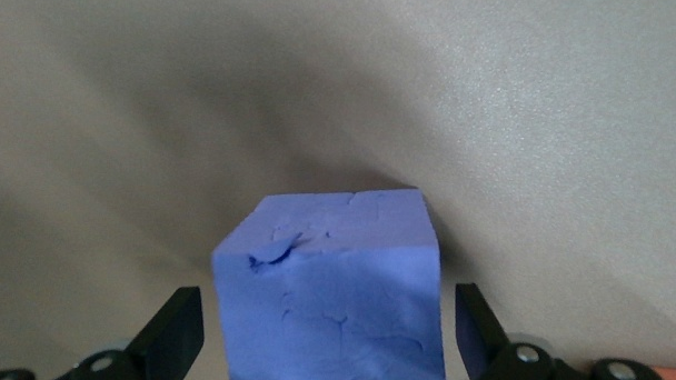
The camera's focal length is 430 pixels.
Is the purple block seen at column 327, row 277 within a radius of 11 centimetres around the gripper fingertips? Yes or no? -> yes
